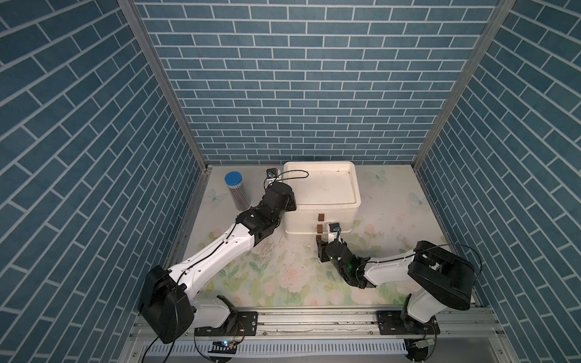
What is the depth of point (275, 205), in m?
0.582
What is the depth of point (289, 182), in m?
0.842
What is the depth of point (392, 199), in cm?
109.5
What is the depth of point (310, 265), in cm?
88.8
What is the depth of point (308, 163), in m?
0.855
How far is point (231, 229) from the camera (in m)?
0.528
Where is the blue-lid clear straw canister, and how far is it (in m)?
(234, 179), 0.903 m
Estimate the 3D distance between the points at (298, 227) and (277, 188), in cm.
32.2
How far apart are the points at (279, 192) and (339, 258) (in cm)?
27.9
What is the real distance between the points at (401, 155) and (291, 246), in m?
0.791
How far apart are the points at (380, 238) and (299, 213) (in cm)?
42.4
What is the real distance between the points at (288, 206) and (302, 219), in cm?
11.4
